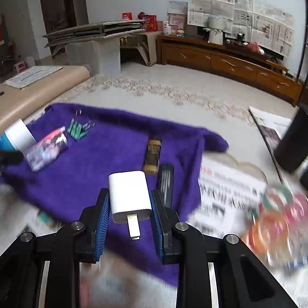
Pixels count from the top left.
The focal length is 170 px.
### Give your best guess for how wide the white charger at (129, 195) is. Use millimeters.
24

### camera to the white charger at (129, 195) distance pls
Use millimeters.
101

